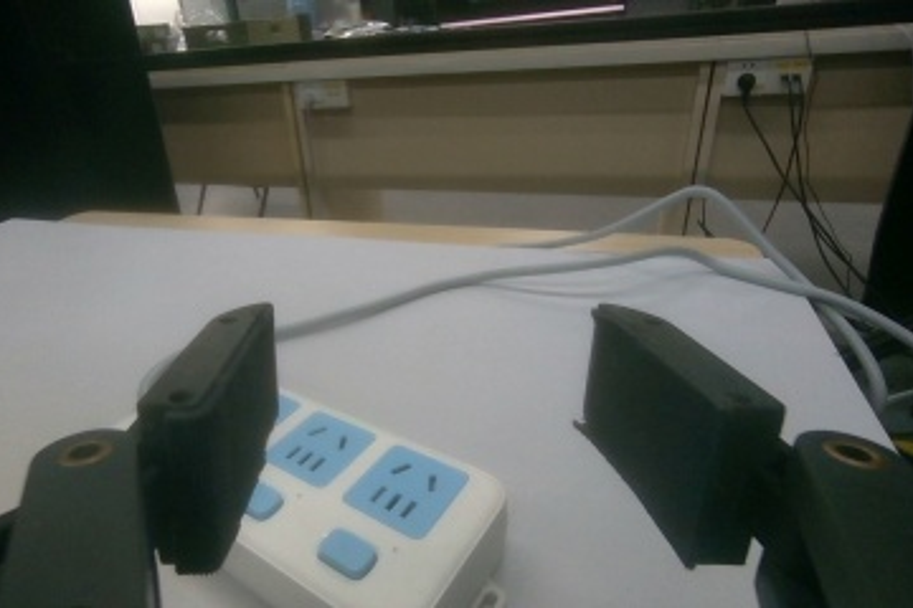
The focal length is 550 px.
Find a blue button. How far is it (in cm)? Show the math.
Position in the image: (346, 551)
Edge pixels: (325, 539), (371, 568)
Size in pixels = sqrt((371 - 325)^2 + (568 - 539)^2) = 54 px
True size ≈ 1.8 cm
Distance = focal length * true size / size in pixels = 550 * 1.8 / 54 = 18.3 cm
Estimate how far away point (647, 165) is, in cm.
160.3
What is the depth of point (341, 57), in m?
1.621
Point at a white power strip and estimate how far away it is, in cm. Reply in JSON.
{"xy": [371, 530], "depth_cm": 18.1}
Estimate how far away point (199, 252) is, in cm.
50.7
